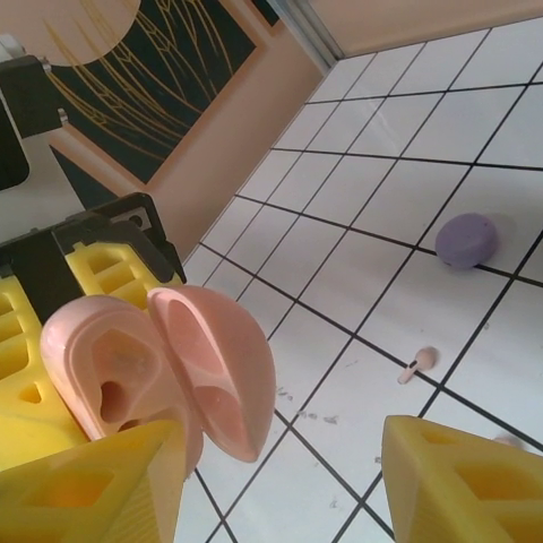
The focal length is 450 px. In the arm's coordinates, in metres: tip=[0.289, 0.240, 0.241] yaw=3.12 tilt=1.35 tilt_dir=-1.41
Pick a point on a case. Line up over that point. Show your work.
Case: at (155, 362)
Where the gripper would land: below the image
Gap right in the image ≈ -0.016 m
Gap up in the image ≈ 0.014 m
Image right, in the arm's axes = (cos(yaw), sin(yaw)) = (cos(3.12), sin(3.12)) = (-1.000, 0.022)
Image up, in the arm's axes = (-sin(yaw), cos(yaw)) = (-0.022, -1.000)
Move = gap right * image right + gap up * image up = -0.016 * (-1.000, 0.022) + 0.014 * (-0.022, -1.000) = (0.016, -0.014) m
Goal = tip + move = (0.289, 0.240) + (0.016, -0.014) = (0.305, 0.226) m
Distance to move = sqrt(0.016^2 + (-0.014)^2) = 0.021 m
Lined up already (within 0.02 m)? 0.021 >= 0.02, so no
